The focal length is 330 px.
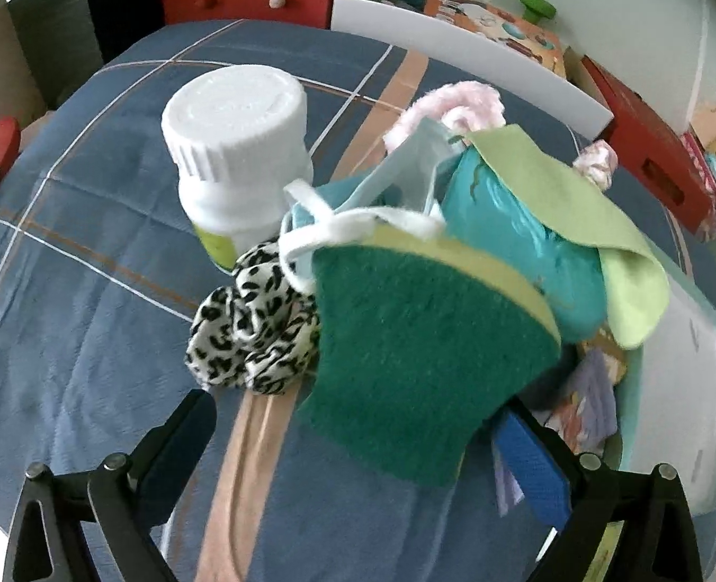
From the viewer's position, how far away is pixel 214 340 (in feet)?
0.41

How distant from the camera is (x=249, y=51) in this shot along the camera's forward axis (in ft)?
0.83

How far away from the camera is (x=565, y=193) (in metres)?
0.11

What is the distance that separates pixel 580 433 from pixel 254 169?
20.8cm

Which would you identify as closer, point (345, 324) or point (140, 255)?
point (345, 324)

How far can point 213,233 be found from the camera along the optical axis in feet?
0.41

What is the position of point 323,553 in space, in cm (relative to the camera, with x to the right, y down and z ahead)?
(-1.6, 12.9, 12.1)

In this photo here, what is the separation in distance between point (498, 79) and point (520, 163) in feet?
1.09

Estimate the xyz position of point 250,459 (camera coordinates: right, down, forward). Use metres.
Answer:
(-0.051, 0.081, 0.135)

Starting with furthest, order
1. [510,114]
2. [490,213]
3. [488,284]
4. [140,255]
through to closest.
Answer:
[510,114] > [140,255] > [490,213] > [488,284]

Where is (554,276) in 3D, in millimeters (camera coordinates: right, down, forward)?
(71, -6, 102)

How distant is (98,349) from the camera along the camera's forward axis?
13.8 centimetres

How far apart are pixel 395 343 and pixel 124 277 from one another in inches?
6.45

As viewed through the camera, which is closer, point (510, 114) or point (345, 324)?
point (345, 324)

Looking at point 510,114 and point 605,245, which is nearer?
point 605,245

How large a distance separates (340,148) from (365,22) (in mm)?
274

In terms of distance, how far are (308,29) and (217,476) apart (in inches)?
17.28

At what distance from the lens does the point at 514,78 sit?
1.061 feet

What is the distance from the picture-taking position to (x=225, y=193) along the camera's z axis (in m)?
0.10

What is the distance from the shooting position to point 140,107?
20.1 centimetres

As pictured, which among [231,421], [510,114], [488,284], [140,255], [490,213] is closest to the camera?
[488,284]

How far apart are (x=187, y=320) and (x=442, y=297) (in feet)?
0.44

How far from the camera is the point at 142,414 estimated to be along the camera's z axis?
0.13m
